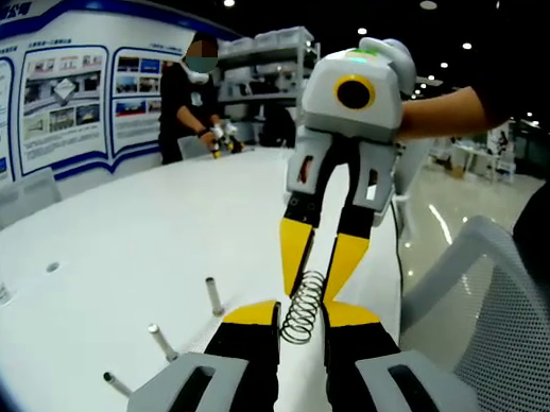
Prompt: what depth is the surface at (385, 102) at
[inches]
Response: About 5.0 inches

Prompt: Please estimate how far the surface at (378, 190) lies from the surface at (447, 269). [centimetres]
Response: About 18.8 centimetres

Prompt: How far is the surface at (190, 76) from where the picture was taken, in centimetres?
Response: About 128.1 centimetres

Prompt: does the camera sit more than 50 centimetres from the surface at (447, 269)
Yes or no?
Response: No

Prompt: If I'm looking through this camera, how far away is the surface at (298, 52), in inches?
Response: About 69.6 inches

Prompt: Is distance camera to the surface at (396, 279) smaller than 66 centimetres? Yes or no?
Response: Yes

